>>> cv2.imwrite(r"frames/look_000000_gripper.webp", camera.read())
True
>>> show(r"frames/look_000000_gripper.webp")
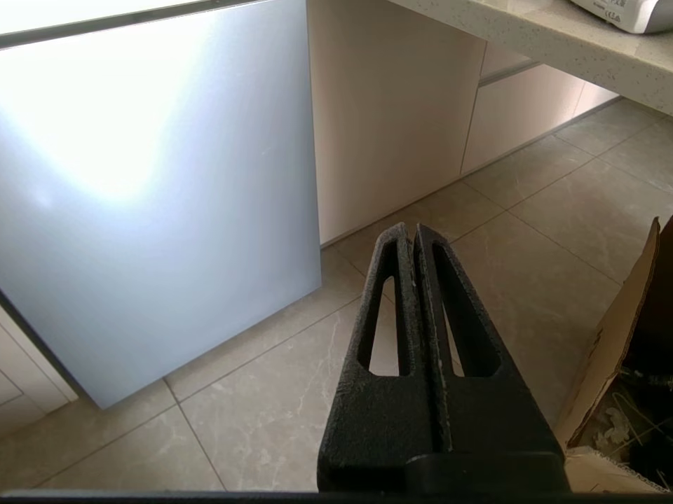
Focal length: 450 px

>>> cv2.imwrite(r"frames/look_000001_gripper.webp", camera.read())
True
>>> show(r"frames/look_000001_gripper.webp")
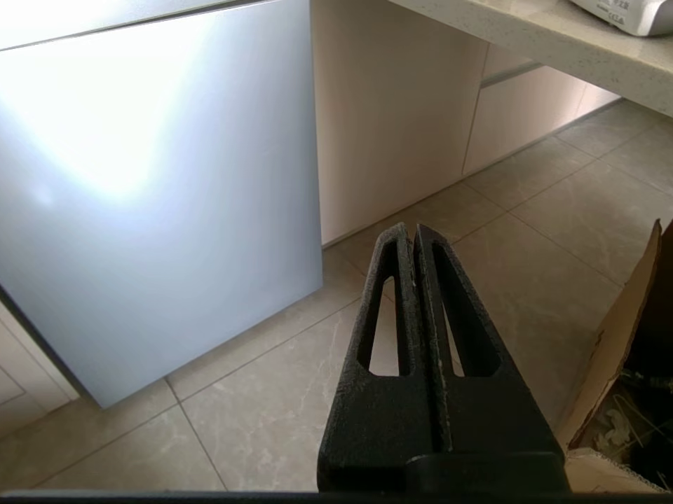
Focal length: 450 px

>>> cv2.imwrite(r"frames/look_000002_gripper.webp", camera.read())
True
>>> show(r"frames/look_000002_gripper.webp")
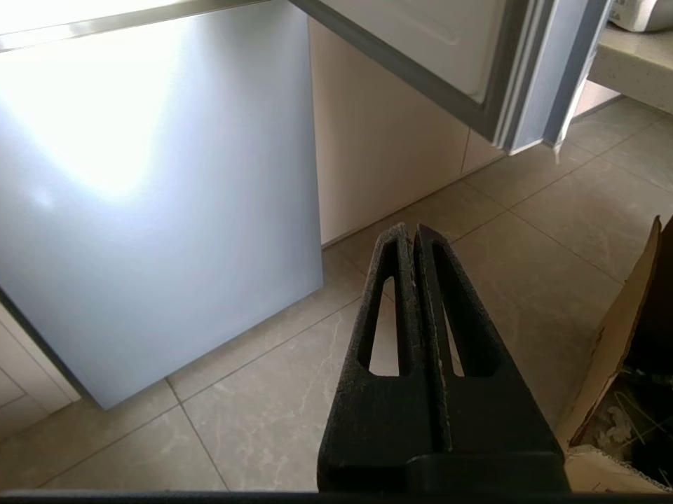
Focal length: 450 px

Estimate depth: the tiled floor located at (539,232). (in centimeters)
From the viewpoint of this photo, the tiled floor located at (539,232) is 145.8 cm away.
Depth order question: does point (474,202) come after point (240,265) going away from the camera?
yes
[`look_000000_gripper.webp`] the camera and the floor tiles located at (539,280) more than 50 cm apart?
yes
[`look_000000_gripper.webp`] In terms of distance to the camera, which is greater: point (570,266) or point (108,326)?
Of the two, point (570,266) and point (108,326), the farther is point (570,266).
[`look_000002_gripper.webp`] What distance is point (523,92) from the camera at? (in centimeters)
The camera is separated from point (523,92) by 36.0 cm.
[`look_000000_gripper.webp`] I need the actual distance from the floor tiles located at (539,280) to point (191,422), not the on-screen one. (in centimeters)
The real-world distance between the floor tiles located at (539,280) and point (191,422) is approximately 102.1 cm.
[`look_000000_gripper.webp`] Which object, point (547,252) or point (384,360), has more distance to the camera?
For point (547,252) versus point (384,360), the deeper object is point (547,252).
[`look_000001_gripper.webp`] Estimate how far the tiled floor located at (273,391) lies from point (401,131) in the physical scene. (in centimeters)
The real-world distance between point (401,131) and the tiled floor located at (273,391) is approximately 75.6 cm.
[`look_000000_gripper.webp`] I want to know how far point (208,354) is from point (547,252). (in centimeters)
The real-world distance between point (208,354) and point (547,252) is approximately 105.0 cm.
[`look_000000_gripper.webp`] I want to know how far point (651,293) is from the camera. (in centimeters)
The z-distance from the camera to point (651,293) is 103.7 cm.
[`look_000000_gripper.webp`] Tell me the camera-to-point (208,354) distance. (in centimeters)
Point (208,354) is at a depth of 118.6 cm.
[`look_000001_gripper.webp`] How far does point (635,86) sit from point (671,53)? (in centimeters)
Between point (671,53) and point (635,86), the distance is 5.6 cm.
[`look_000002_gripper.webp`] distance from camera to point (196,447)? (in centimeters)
Looking through the camera, point (196,447) is about 102.6 cm away.
